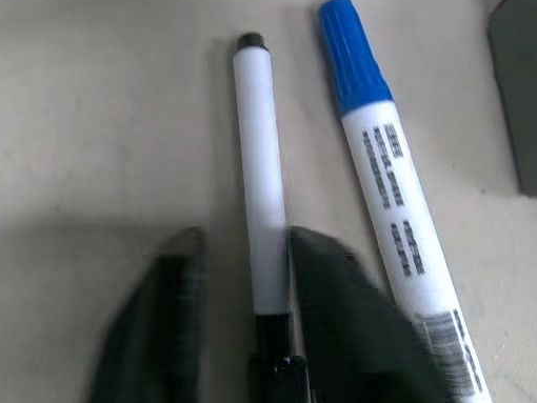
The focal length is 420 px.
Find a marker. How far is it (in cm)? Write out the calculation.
Location: (416, 267)
Edges: (378, 241), (432, 223)
Size in the image = √((432 - 378)² + (241 - 223)²) = 57 px
Actual size ≈ 1.3 cm
Depth = focal length × actual size / size in the image = 420 × 1.3 / 57 = 9.6 cm
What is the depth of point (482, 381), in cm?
9.3
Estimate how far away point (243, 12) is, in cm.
11.8
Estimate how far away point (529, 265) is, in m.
0.113
